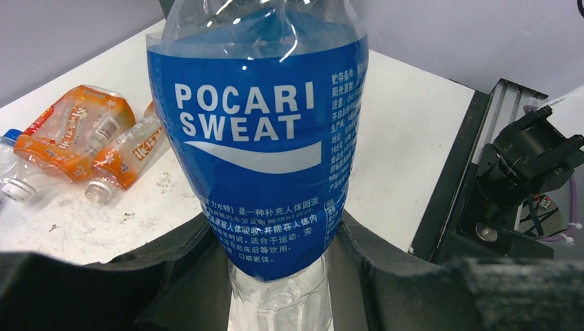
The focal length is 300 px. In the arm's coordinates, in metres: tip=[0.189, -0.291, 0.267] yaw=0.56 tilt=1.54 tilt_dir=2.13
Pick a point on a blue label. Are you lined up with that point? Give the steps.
Blue label: pixel (258, 114)
Going straight down, the gripper lands at: (273, 314)
Gap right in the picture ~ -0.007 m
Gap up in the picture ~ -0.026 m (as if seen from straight overhead; perspective puts the point's pixel above the landing spot)
Picture right, in the arm's axes = (cos(yaw), sin(yaw)) = (cos(0.56), sin(0.56)) = (0.847, 0.531)
Picture up, in the arm's axes = (-sin(yaw), cos(yaw)) = (-0.531, 0.847)
Move = gap right * picture right + gap up * picture up = -0.007 * (0.847, 0.531) + (-0.026) * (-0.531, 0.847) = (0.008, -0.026) m
Goal = tip + move = (0.189, -0.291) + (0.008, -0.026) = (0.197, -0.317) m
Distance to move = sqrt(0.008**2 + (-0.026)**2) = 0.027 m
Lined up (within 0.02 m)? 0.027 >= 0.02, so no
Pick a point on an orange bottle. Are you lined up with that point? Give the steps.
Orange bottle: pixel (120, 162)
Going straight down, the gripper lands at: (273, 314)
Gap right in the picture ~ -0.221 m
Gap up in the picture ~ 0.179 m
Picture right, in the arm's axes = (cos(yaw), sin(yaw)) = (cos(0.56), sin(0.56)) = (0.847, 0.531)
Picture up, in the arm's axes = (-sin(yaw), cos(yaw)) = (-0.531, 0.847)
Move = gap right * picture right + gap up * picture up = -0.221 * (0.847, 0.531) + 0.179 * (-0.531, 0.847) = (-0.282, 0.034) m
Goal = tip + move = (0.189, -0.291) + (-0.282, 0.034) = (-0.093, -0.257) m
Distance to move = sqrt((-0.282)**2 + 0.034**2) = 0.284 m
Lined up (within 0.02 m)? 0.284 >= 0.02, so no
